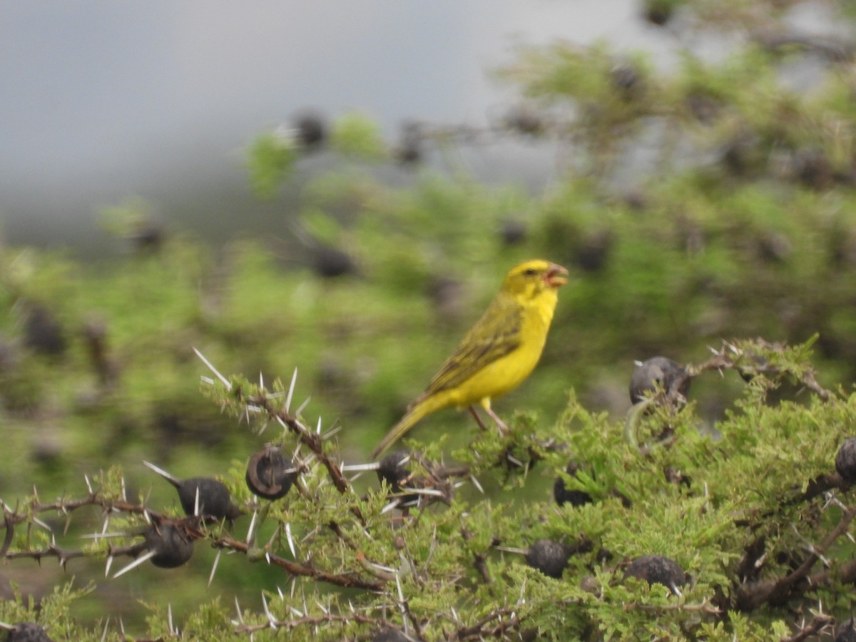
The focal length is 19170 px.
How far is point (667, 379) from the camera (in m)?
9.86
